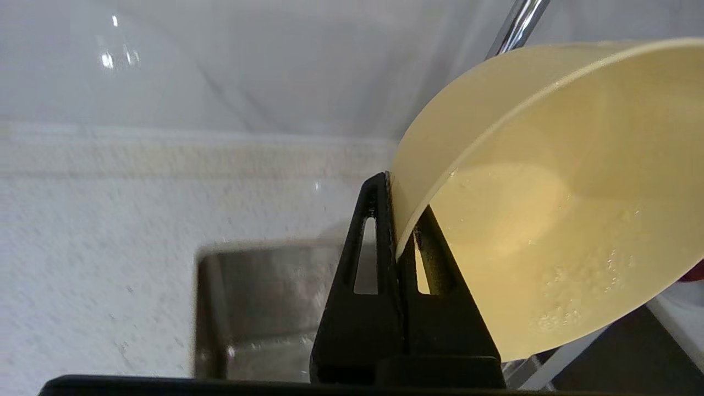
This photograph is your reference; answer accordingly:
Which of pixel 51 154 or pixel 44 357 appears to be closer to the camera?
pixel 44 357

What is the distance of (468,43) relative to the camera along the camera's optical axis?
1.305ft

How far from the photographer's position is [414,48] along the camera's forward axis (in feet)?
1.280

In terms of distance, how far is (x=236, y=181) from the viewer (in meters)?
0.452

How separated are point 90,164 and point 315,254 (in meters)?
0.273

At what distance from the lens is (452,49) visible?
400 millimetres

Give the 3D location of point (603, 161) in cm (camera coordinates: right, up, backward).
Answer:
(10.5, 1.7, -14.8)

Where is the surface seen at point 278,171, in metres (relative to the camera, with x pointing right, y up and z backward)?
(-0.096, 0.041, -0.465)

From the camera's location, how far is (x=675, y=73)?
0.108m

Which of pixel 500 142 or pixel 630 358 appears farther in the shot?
pixel 630 358

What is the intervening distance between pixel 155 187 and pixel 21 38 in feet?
0.575

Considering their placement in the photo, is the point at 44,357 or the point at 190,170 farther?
the point at 190,170

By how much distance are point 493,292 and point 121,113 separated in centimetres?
40.2

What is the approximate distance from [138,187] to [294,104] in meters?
0.204

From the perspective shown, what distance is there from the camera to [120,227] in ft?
1.194

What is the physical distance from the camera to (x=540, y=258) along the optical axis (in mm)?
165

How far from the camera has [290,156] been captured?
46.3cm

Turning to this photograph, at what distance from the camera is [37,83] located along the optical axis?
33.8 centimetres

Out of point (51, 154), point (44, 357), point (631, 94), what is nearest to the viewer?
point (631, 94)

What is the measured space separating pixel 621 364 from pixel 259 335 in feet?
1.599

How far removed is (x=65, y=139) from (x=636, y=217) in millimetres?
493

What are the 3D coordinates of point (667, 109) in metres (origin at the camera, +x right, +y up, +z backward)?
(0.106, 0.032, -0.119)

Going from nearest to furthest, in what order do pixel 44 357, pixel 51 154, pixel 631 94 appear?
pixel 631 94, pixel 44 357, pixel 51 154
